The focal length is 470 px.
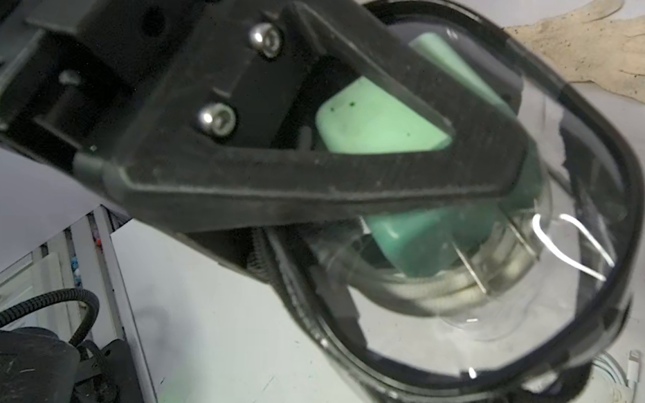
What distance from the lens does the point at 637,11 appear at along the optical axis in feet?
1.564

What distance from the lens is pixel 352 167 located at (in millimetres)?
94

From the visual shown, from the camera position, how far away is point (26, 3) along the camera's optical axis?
0.111 meters

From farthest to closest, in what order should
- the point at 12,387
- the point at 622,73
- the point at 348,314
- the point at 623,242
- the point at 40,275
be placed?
1. the point at 40,275
2. the point at 622,73
3. the point at 12,387
4. the point at 348,314
5. the point at 623,242

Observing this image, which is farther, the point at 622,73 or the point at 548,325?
the point at 622,73

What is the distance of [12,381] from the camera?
35.4 centimetres

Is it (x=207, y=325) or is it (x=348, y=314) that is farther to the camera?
(x=207, y=325)

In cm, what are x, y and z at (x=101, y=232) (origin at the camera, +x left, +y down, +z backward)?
(25.2, 3.2, -64.6)

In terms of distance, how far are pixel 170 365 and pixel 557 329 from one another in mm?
447

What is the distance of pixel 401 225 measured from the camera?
0.097 metres

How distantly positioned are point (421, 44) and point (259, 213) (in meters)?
0.054

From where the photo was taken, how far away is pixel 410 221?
0.316 ft

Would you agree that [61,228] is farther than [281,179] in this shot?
Yes

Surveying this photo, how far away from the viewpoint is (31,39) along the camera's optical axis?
105 millimetres

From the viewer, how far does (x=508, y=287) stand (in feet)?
0.305

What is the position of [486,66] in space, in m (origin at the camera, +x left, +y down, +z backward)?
(-0.041, -0.032, -0.109)

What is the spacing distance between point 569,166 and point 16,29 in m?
0.117

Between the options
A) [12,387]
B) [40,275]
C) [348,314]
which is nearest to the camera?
[348,314]

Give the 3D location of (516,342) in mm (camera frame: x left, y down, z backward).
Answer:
(-39, 26, -88)

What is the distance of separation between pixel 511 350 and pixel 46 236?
69.2 centimetres

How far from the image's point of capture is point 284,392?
0.409m

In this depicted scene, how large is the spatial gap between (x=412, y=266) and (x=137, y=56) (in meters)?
0.072

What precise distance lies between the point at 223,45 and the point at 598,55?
0.492 metres
